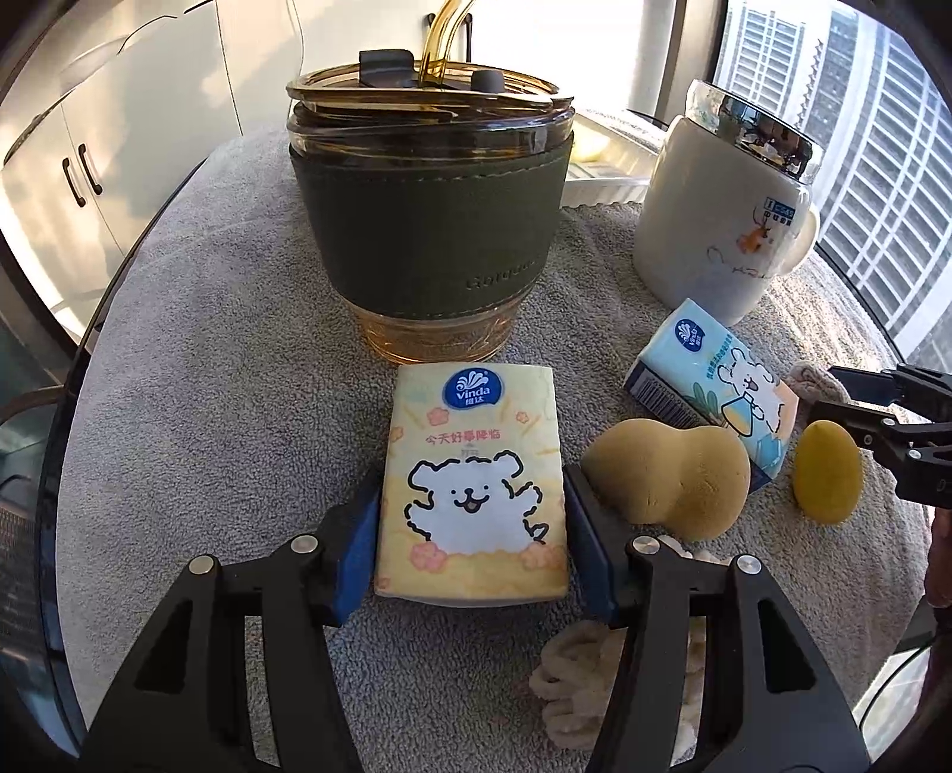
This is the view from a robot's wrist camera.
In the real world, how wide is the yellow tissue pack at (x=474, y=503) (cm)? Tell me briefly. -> Width-wise, the yellow tissue pack at (x=474, y=503) comes in at 5.0 cm.
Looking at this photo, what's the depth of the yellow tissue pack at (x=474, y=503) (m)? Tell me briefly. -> The yellow tissue pack at (x=474, y=503) has a depth from the camera of 0.096 m.
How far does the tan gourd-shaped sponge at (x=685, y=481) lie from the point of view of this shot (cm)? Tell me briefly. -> The distance from the camera to the tan gourd-shaped sponge at (x=685, y=481) is 9.3 cm.
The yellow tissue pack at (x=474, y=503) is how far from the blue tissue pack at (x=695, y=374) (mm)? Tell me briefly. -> Straight-line distance, the blue tissue pack at (x=695, y=374) to the yellow tissue pack at (x=474, y=503): 94 mm.
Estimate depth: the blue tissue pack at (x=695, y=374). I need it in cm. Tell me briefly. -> The estimated depth of the blue tissue pack at (x=695, y=374) from the camera is 12.0 cm.
